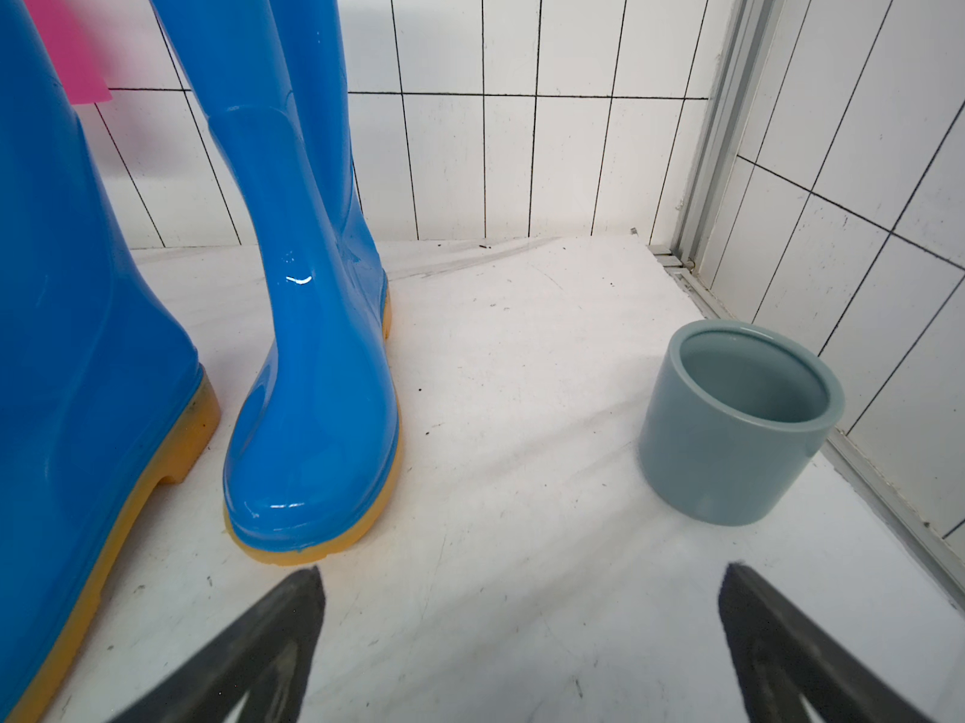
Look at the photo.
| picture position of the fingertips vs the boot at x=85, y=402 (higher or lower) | Lower |
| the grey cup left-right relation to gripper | Right |
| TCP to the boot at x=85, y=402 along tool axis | 3.3 inches |
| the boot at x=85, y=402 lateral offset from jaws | Left 7.4 inches |
